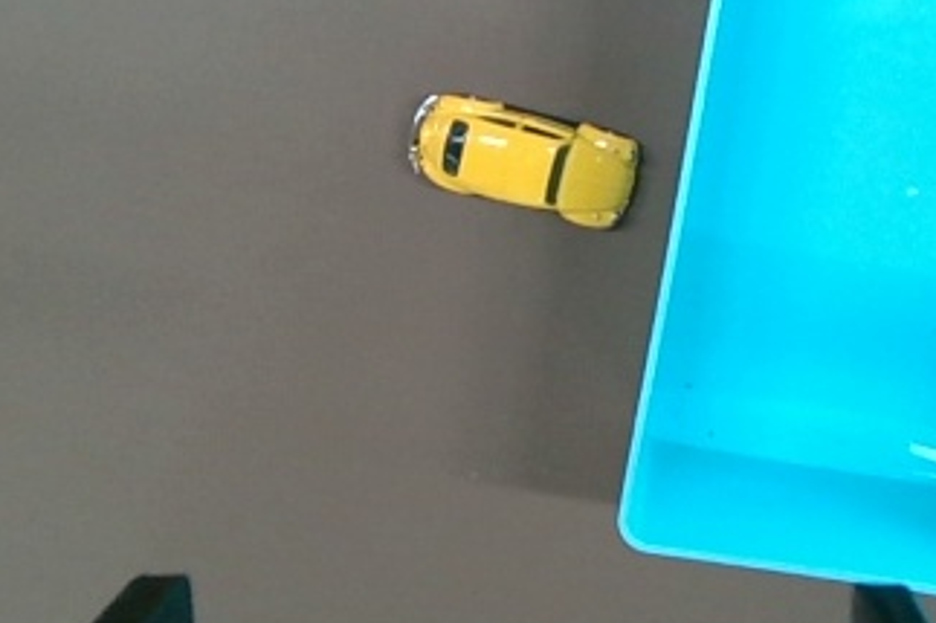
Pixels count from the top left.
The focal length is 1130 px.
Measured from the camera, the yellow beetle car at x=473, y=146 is 52.6 cm away.
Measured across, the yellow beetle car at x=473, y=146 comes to 4.3 cm.
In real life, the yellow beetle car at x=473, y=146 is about 11.0 cm long.
